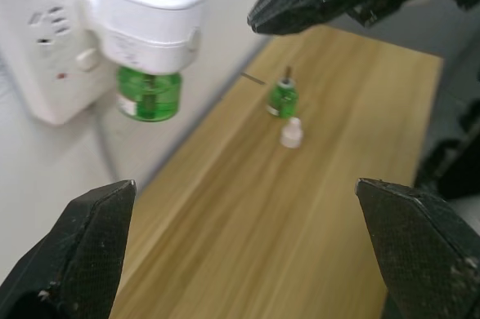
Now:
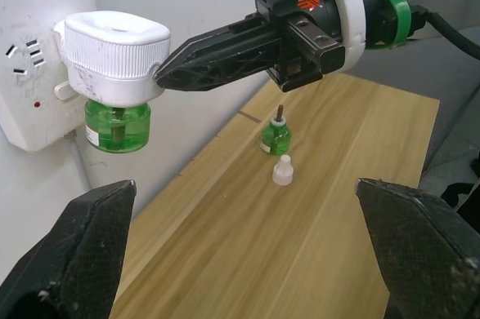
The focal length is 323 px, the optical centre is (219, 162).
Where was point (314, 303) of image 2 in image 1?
[328, 259]
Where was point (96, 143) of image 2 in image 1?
[133, 113]
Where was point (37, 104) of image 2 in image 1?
[61, 76]
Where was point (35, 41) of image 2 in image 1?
[59, 7]
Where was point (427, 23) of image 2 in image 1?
moved
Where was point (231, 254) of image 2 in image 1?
[246, 216]
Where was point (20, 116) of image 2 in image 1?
[46, 89]
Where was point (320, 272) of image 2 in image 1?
[332, 231]
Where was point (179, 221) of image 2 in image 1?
[192, 187]
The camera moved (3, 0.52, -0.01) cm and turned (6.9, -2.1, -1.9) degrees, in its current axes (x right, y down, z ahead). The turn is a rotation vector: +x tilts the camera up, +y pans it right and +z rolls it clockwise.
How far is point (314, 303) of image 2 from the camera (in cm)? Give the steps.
In image 1: (328, 259)
Lens distortion: small
Without the rotation = (328, 259) rotated by (-6.9, 2.1, 1.9) degrees = (343, 309)
Parallax in x = 343 - 314 = 29 px
Pixels from centre = 343 - 219 = 124 px
Depth = (focal length * move right - pixels from centre * move ahead) / parallax = (323 * 3 - 124 * (-0.01)) / 29 = (969 - (-1.24)) / 29 = 970.24 / 29 = 33.5 cm
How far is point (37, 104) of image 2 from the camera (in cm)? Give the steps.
In image 1: (61, 76)
Lens distortion: small
Without the rotation = (61, 76) rotated by (-6.9, 2.1, 1.9) degrees = (81, 113)
Parallax in x = 81 - 37 = 44 px
Pixels from centre = 81 - 219 = -138 px
Depth = (focal length * move right - pixels from centre * move ahead) / parallax = (323 * 3 - (-138) * (-0.01)) / 44 = (969 - 1.38) / 44 = 967.62 / 44 = 22.0 cm
